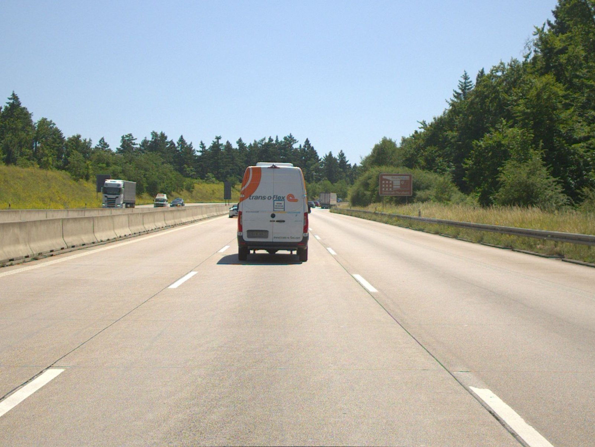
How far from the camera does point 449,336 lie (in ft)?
51.1

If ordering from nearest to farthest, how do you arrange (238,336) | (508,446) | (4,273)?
1. (508,446)
2. (238,336)
3. (4,273)

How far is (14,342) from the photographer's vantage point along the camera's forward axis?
13987 mm

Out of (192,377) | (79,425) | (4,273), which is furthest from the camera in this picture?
(4,273)

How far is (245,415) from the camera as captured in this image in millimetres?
9298

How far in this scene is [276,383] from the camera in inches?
436

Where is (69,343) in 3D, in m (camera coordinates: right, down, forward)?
(-2.52, 1.31, 14.05)

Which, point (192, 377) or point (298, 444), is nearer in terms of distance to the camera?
point (298, 444)

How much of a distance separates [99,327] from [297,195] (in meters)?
17.7

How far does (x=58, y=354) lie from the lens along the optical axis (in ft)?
42.6

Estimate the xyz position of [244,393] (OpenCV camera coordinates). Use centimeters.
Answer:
(-44, 138, 1043)

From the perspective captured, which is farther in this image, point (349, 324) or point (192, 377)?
point (349, 324)

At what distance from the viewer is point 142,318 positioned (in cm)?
1713

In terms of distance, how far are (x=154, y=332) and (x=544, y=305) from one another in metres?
7.98

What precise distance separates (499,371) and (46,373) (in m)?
4.27

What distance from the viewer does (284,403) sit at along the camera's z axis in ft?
32.7

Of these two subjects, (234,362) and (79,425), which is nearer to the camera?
(79,425)

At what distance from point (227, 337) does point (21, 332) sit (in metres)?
2.44

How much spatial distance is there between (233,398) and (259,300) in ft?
34.2

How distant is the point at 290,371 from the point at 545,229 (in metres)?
41.6

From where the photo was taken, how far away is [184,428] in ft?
28.7

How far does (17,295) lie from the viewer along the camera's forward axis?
20.9m

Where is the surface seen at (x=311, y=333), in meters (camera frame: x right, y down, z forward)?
(0.17, 1.34, 15.59)
